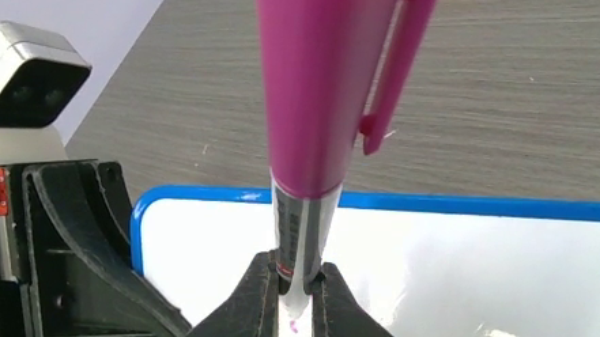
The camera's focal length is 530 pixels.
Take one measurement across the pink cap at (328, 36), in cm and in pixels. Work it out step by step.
Actual size ~ 1.8 cm
Opposite edges: (262, 42), (424, 28)
Size in pixels = sqrt((424 - 262)**2 + (42 - 28)**2) = 163 px
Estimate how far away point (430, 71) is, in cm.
42.1
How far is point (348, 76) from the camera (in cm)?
6.2
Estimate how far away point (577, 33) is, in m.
0.371
